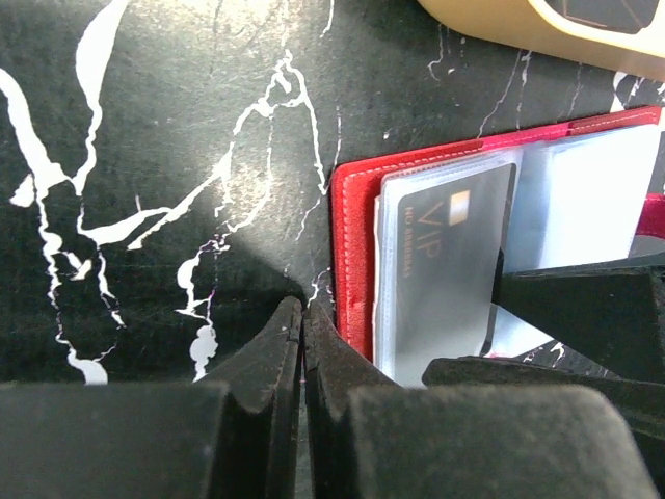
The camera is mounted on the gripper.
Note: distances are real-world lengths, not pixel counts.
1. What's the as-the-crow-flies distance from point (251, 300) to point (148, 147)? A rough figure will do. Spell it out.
Six centimetres
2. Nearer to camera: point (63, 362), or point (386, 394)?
Point (386, 394)
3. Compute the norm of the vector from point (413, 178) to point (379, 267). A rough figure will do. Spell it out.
Three centimetres
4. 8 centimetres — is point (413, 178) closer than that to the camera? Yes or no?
No
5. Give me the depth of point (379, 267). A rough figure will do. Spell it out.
Fifteen centimetres
